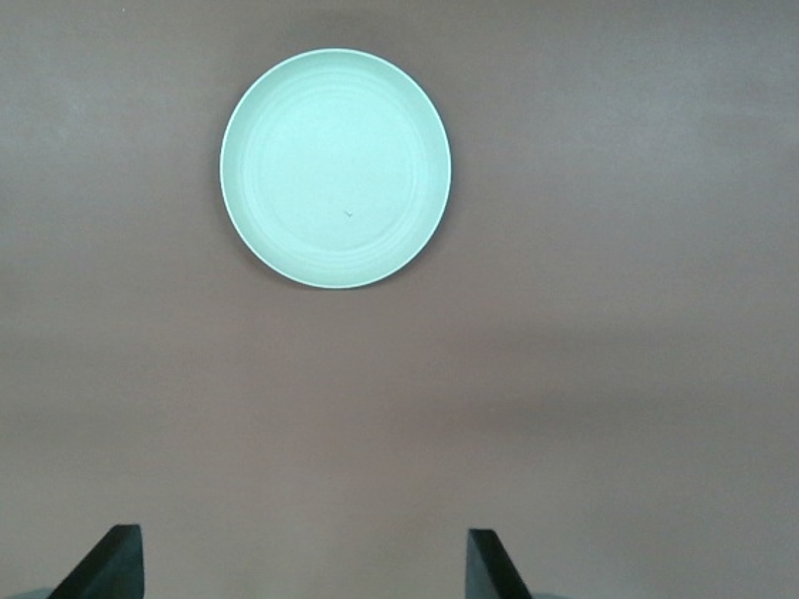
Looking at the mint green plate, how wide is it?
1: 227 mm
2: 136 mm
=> 1
